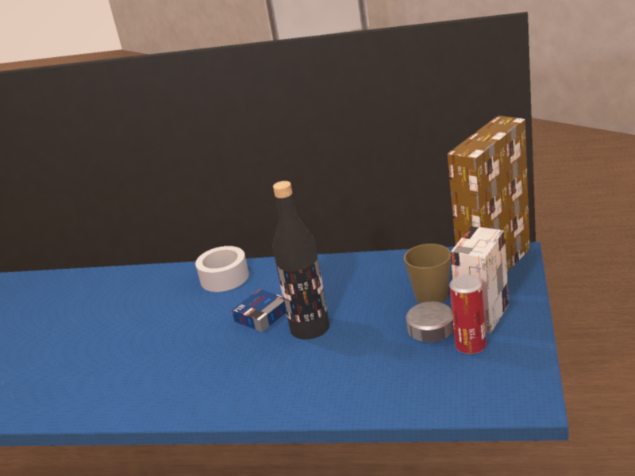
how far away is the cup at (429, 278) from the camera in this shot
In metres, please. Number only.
1.54

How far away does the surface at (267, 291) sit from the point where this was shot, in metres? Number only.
1.66

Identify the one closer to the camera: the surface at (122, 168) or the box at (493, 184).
box at (493, 184)

